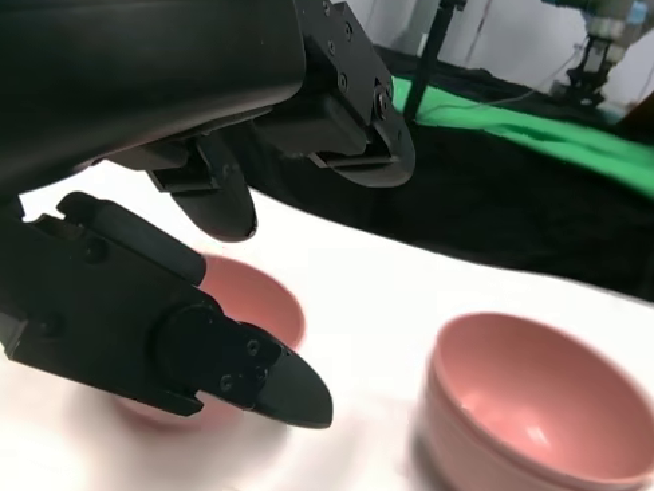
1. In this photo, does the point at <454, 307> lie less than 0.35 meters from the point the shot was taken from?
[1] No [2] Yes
1
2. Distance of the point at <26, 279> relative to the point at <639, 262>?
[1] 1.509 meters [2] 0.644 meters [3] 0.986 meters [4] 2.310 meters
3
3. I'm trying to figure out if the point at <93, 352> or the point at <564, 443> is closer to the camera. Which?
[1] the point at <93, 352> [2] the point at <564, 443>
1
